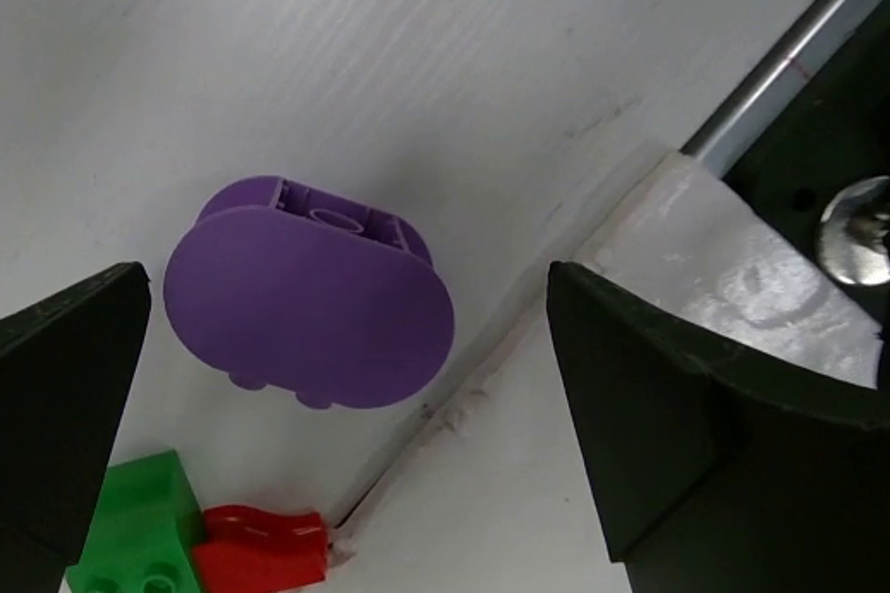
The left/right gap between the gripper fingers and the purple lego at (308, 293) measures 0.3 in left.
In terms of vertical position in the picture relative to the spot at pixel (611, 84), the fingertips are further down.
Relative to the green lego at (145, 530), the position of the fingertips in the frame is higher.
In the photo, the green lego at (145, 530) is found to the left of the gripper.
